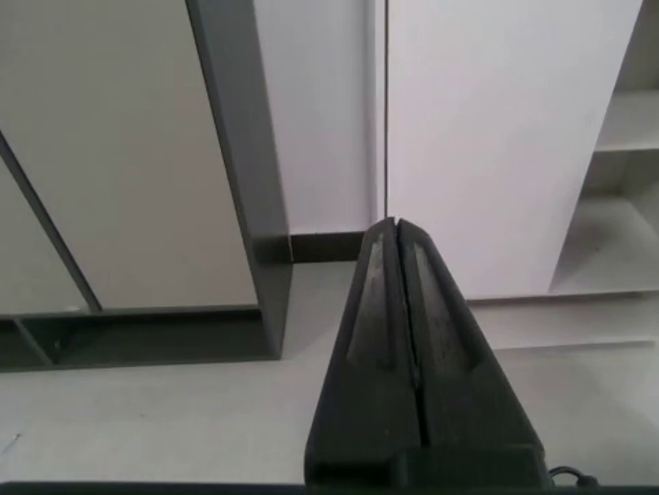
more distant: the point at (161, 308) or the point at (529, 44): The point at (161, 308)
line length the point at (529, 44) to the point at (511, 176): 5 inches
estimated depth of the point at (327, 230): 33 inches
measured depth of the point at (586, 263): 24 inches
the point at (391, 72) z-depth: 17 inches
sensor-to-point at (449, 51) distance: 16 inches
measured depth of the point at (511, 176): 19 inches
